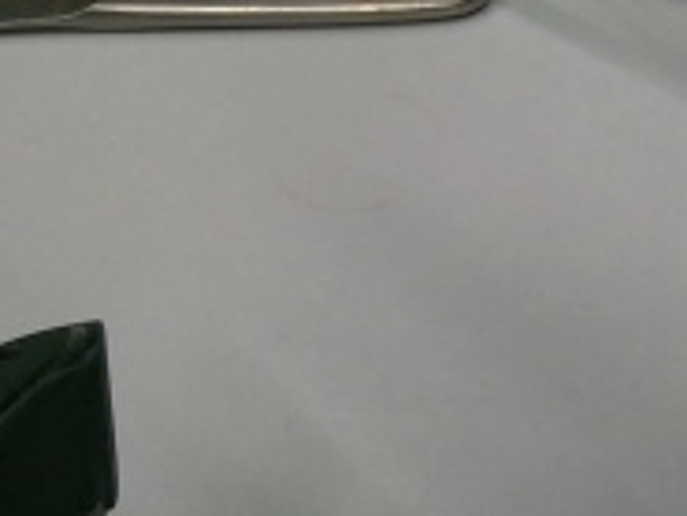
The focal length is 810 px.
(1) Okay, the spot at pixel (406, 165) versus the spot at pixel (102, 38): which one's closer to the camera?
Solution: the spot at pixel (406, 165)
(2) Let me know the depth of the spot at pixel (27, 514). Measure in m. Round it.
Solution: 0.07 meters
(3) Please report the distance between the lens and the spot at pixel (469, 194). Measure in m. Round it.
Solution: 0.17 meters
